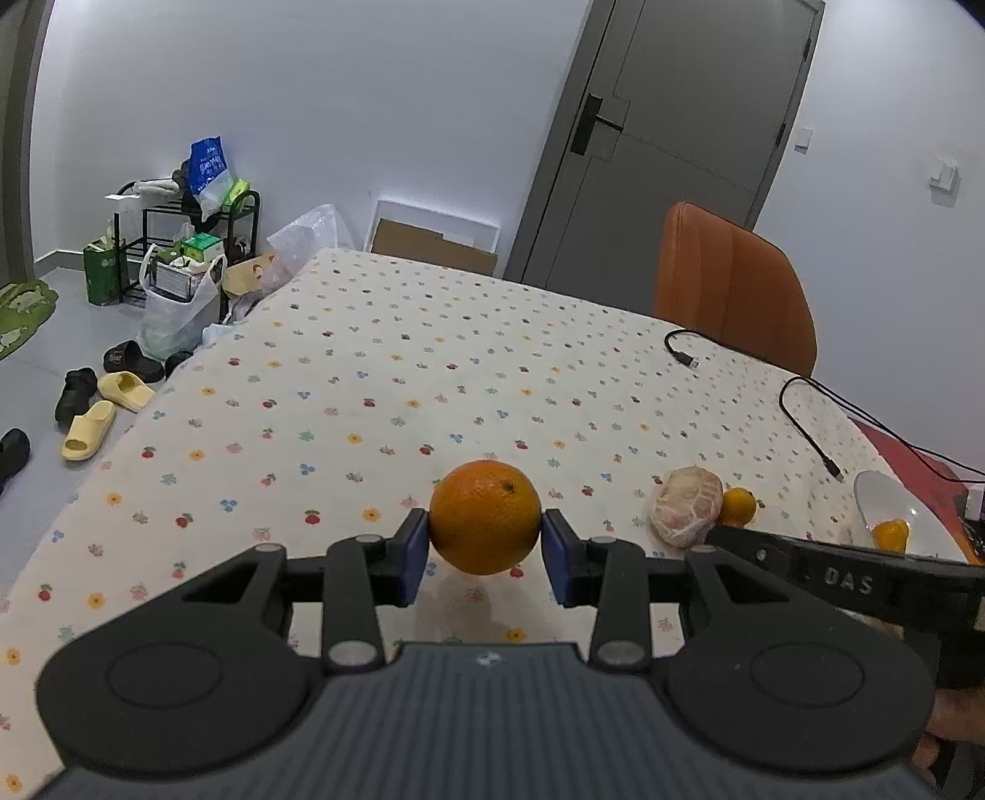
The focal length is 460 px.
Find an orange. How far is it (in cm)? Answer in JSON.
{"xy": [484, 517], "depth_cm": 14.0}
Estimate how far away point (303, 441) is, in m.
0.212
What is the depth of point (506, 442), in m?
0.258
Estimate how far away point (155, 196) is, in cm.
125.4
